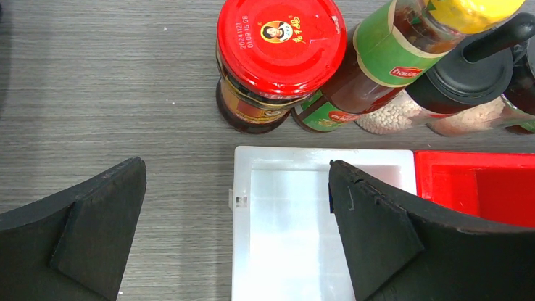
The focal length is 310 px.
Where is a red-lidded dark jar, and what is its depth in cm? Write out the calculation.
Pixel: (281, 30)
Endpoints: (225, 2), (312, 94)
Span in pixels = √((312 - 225)² + (94 - 2)²) = 127 px
Physical span ≈ 6.3 cm
Depth = focal length × physical span / span in pixels = 310 × 6.3 / 127 = 15.4 cm
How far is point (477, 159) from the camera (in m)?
0.209
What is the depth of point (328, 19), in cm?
15.7
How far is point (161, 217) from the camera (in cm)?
26.2
